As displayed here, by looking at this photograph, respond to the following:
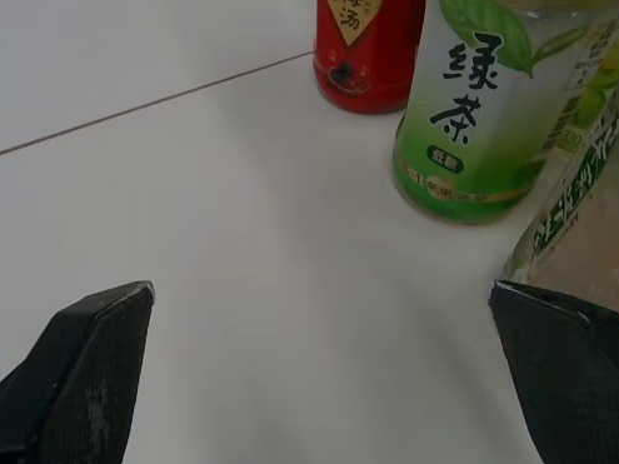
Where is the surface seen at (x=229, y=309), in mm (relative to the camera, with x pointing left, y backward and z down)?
(35, -211, 34)

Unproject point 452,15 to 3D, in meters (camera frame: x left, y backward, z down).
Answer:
(-0.044, -0.158, -0.067)

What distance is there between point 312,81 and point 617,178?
19.6 cm

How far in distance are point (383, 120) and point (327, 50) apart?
0.05 m

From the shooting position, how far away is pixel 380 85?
0.25m

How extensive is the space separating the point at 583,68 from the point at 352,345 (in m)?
0.13

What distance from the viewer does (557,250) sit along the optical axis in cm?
15.9

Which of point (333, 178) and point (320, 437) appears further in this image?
point (333, 178)

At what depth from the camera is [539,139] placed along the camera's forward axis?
18.5 centimetres

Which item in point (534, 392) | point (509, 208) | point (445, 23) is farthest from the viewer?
point (509, 208)

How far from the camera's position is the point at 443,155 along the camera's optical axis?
19.9 cm

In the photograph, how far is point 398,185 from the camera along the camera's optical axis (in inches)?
9.62

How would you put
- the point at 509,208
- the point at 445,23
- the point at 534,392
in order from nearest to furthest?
1. the point at 534,392
2. the point at 445,23
3. the point at 509,208

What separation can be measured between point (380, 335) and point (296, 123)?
0.429 ft

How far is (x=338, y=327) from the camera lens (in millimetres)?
206

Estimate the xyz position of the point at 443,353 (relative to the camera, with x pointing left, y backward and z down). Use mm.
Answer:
(-53, -199, 49)

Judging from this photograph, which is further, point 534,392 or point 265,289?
point 265,289

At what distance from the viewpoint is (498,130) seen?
180 millimetres

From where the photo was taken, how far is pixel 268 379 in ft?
0.63

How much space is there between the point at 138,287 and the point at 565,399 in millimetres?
75

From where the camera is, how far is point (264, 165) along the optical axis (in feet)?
0.85

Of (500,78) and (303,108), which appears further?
(303,108)
